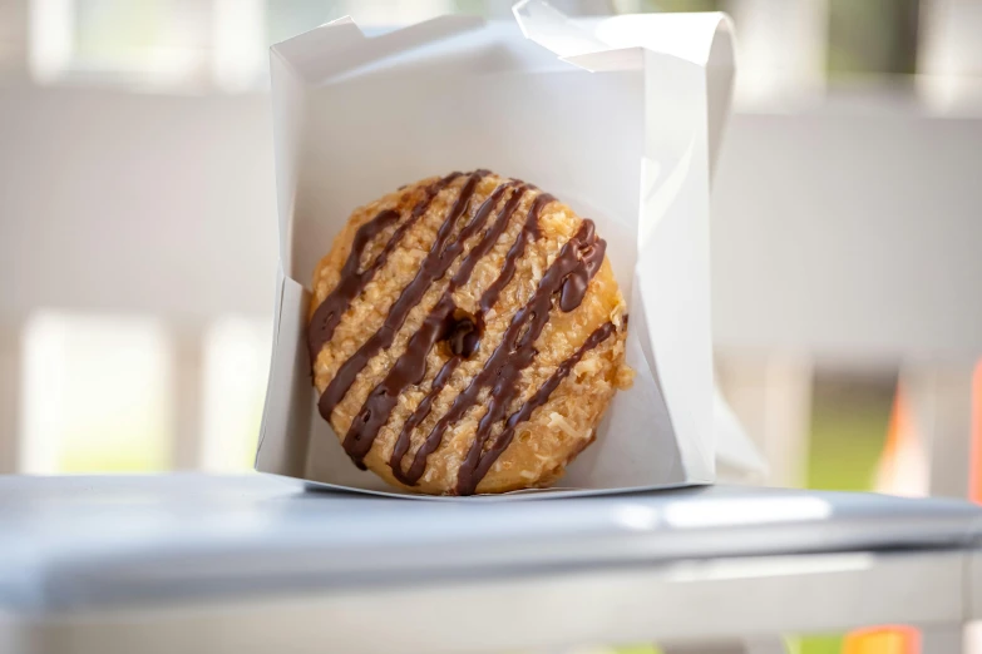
- Is the donut at x=465, y=336's width bigger than 14 cm?
- nope
- How far away from the viewer does the donut at x=465, y=336 sit?
- 38.6 cm
